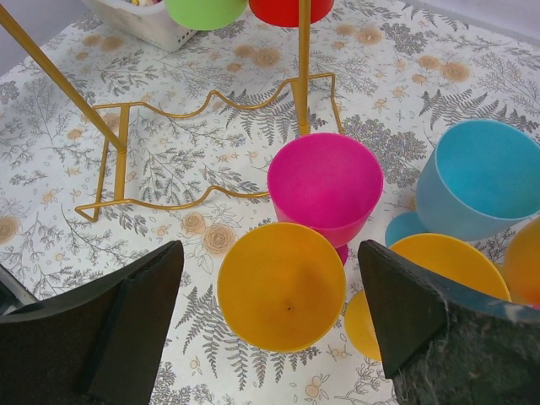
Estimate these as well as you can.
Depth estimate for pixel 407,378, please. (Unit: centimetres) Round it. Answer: 10
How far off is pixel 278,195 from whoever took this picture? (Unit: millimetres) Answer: 278
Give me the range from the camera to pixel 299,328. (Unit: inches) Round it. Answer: 10
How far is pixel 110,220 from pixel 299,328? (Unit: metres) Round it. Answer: 0.30
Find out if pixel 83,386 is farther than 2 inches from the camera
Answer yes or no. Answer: Yes.
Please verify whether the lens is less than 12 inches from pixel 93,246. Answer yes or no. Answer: No.
